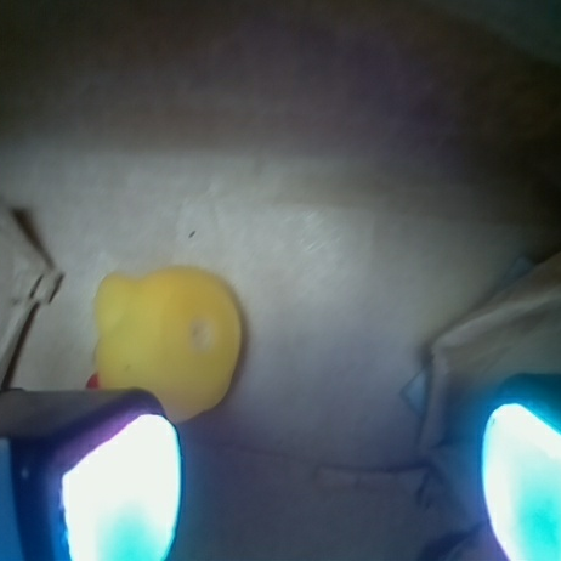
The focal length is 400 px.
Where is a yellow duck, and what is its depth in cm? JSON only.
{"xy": [169, 335], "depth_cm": 7.7}
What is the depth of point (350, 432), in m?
0.095
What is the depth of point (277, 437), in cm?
9.5
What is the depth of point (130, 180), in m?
0.098
